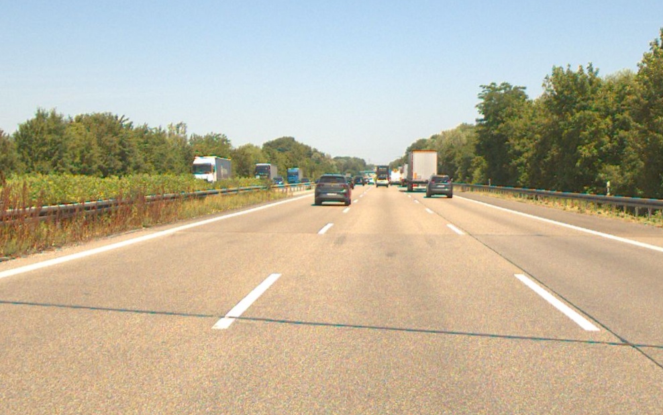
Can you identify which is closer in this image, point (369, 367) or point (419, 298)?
point (369, 367)

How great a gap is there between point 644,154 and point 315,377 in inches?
1867

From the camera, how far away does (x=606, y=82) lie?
3014 inches

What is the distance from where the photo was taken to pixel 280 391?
7610 millimetres

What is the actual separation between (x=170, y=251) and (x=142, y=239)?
13.8 feet

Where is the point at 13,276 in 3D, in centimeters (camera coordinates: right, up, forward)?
(-448, -92, 1570)

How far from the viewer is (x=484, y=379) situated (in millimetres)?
7971

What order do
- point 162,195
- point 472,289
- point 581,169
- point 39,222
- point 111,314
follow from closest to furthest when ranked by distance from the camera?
point 111,314, point 472,289, point 39,222, point 162,195, point 581,169

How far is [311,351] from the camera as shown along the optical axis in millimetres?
9257

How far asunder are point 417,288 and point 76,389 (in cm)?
735

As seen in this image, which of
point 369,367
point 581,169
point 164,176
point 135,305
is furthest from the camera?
point 581,169

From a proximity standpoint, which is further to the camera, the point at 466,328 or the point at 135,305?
the point at 135,305

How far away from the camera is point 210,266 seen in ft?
57.6

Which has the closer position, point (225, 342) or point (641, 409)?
point (641, 409)

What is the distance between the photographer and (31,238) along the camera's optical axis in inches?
810

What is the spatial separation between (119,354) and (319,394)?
7.61ft

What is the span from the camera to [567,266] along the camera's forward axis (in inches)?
694

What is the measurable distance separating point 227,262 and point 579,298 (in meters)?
7.11

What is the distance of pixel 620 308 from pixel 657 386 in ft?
15.0

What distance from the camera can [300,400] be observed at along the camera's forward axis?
7326 millimetres

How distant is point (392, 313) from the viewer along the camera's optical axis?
11697 mm

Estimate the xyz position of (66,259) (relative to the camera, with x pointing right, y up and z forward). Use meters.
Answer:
(-4.51, -0.84, 18.96)

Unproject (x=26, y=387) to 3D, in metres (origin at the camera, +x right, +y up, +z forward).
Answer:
(-2.09, -1.18, 7.69)
